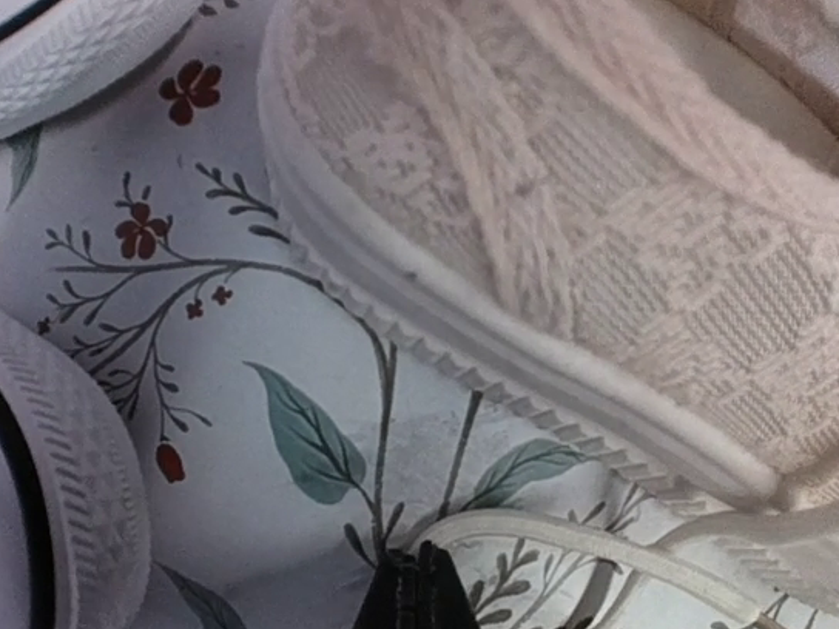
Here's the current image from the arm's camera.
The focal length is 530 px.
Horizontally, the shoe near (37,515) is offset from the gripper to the left.
